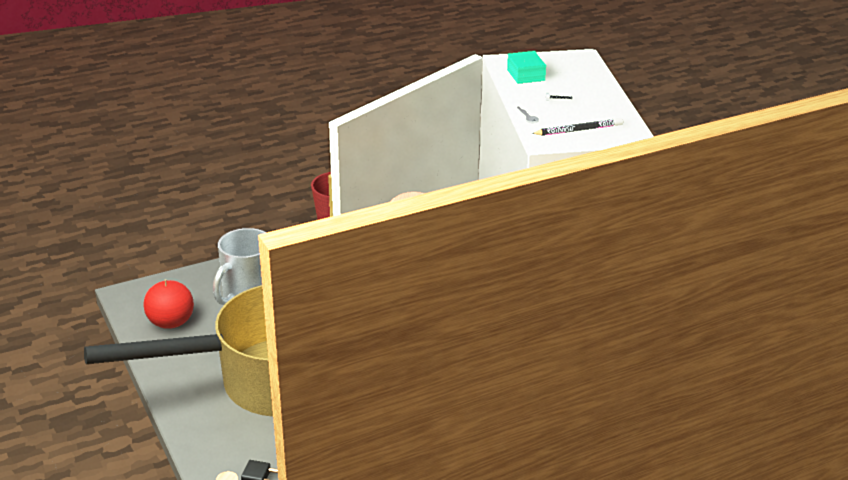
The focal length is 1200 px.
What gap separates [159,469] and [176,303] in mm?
927

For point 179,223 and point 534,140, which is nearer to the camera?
point 534,140

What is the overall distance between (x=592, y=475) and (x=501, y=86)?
0.721 metres

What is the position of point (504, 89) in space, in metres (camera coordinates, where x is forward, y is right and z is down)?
(1.650, 0.111, -0.208)

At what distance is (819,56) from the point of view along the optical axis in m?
4.243

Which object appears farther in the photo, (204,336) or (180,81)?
(180,81)

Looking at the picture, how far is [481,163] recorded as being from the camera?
1836 mm

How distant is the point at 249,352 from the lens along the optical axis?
165.1 cm

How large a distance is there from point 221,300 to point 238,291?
0.031 m

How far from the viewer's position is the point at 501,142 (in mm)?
1821

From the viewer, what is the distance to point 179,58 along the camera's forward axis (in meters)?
4.194

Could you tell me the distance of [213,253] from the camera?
316.3cm

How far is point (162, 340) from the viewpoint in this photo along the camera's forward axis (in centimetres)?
150.4

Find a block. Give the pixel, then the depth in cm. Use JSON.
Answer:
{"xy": [526, 67], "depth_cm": 165.3}

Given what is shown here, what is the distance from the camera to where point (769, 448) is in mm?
1187

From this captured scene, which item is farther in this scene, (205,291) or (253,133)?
(253,133)

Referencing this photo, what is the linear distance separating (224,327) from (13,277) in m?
1.667

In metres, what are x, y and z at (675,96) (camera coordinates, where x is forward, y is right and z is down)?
(3.967, 0.834, -0.476)
